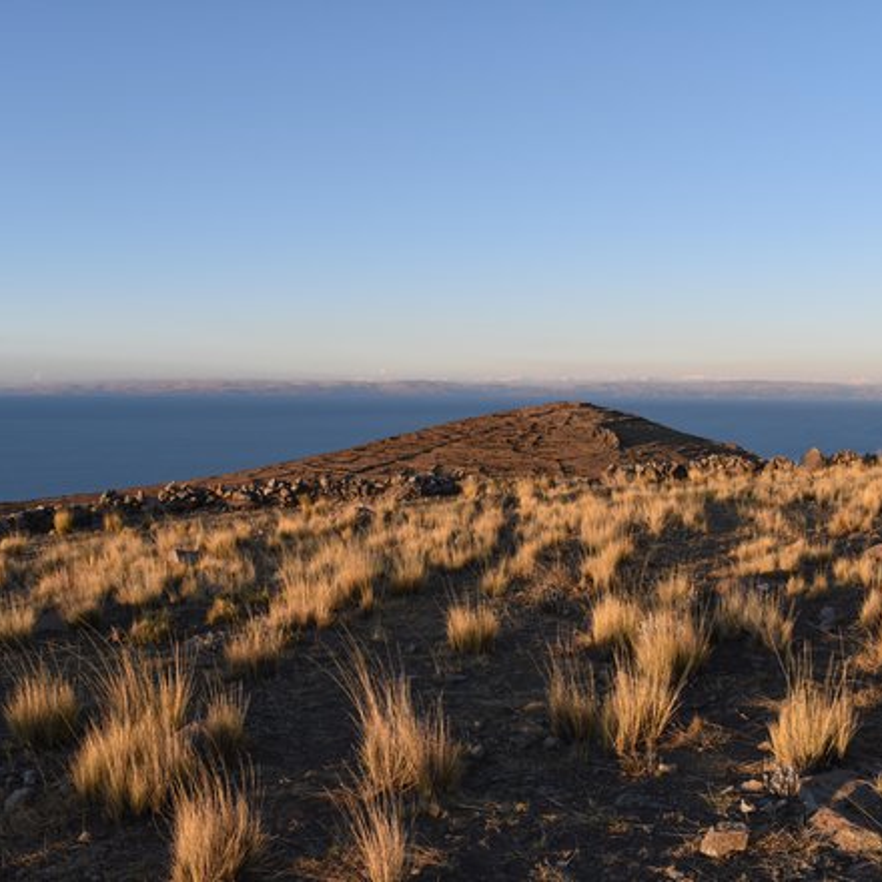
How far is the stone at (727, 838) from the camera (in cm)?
369.1
